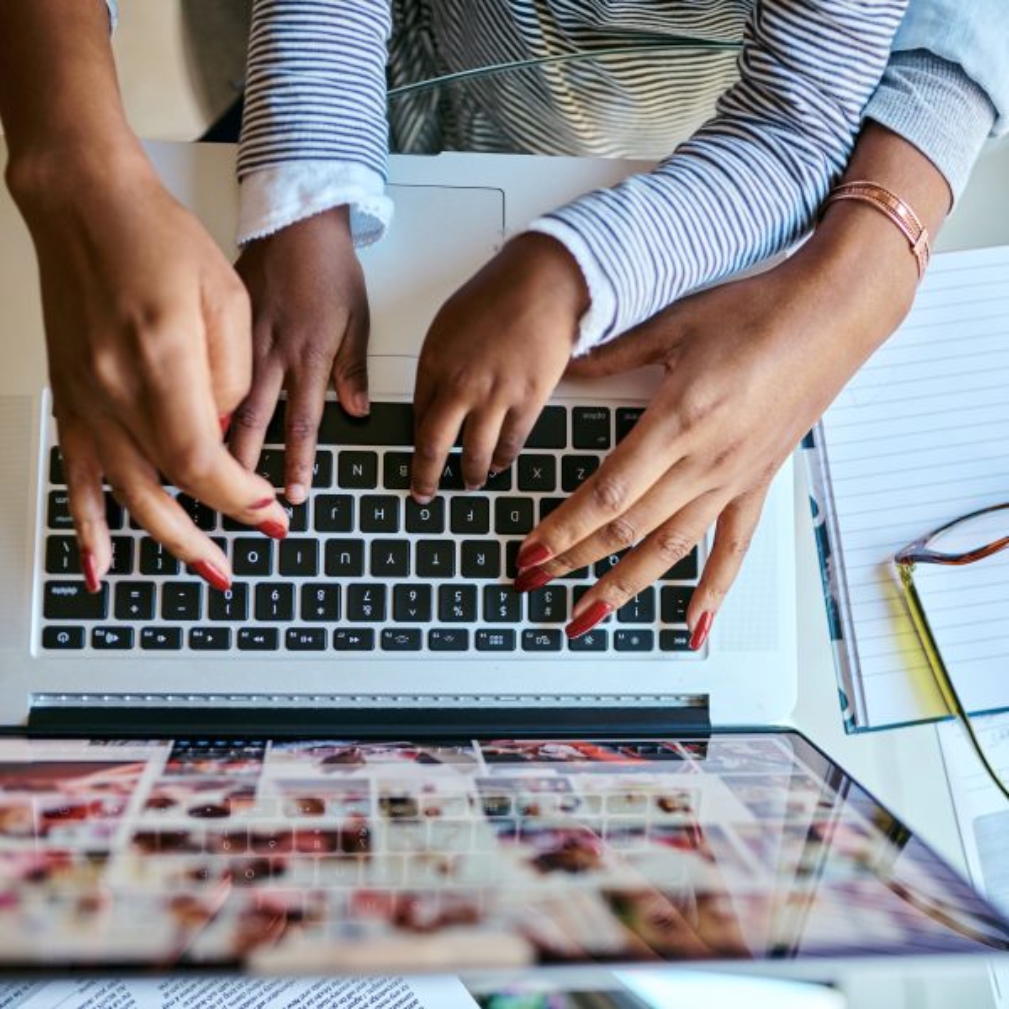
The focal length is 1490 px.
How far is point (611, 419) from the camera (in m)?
0.626
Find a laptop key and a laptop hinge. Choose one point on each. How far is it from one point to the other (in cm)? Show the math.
Laptop key: pixel (74, 602), depth ≈ 60.9 cm
Laptop hinge: pixel (365, 715), depth ≈ 61.5 cm
Difference across the image ≈ 12.7 cm
Depth difference = 61.5 − 60.9 = 0.6 cm
Distance = √(difference across the image² + depth difference²) = √(12.7² + 0.6²) = 12.7 cm
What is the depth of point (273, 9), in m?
0.593
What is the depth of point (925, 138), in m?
0.600
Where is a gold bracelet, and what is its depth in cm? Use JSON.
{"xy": [892, 212], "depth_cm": 59.3}
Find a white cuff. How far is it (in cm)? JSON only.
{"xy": [313, 197], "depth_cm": 59.0}
